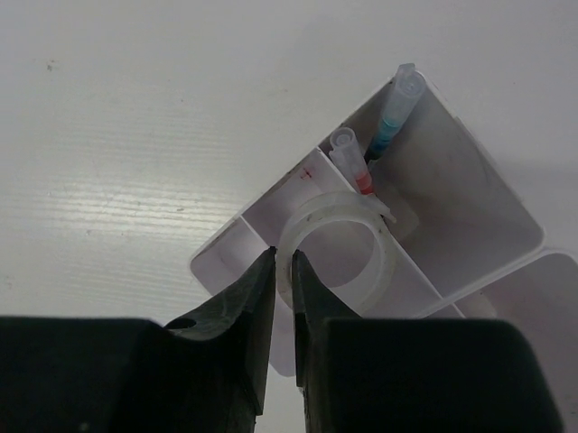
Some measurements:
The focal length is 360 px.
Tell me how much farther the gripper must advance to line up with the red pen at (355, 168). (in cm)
Approximately 4.3cm
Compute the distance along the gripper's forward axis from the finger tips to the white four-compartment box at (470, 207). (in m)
Approximately 0.040m
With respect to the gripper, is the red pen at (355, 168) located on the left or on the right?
Right
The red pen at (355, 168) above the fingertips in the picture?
Yes
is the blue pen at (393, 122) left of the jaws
No
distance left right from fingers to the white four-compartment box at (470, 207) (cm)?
9.6cm right
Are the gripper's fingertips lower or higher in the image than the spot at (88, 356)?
Higher
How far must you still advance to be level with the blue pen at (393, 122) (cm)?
Approximately 5.2cm
